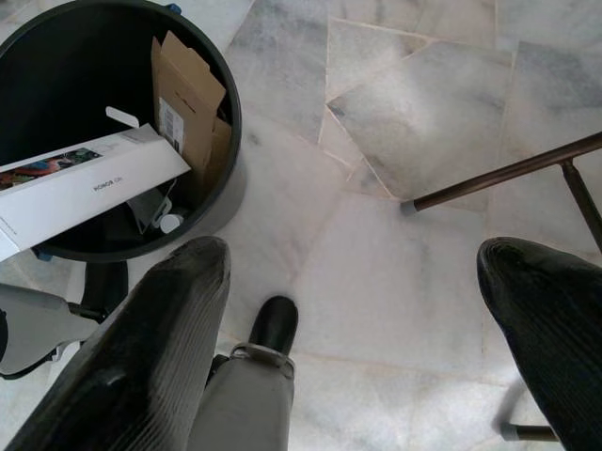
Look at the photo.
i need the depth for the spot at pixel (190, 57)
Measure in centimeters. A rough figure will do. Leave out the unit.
45
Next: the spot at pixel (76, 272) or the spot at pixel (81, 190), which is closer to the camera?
spot at pixel (81, 190)
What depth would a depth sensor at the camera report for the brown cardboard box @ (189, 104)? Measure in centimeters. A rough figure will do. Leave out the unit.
47
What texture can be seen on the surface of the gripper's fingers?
Fine ridges or lines
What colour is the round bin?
The round bin is black.
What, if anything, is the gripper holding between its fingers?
The gripper isn't holding anything; its fingers are open and empty.
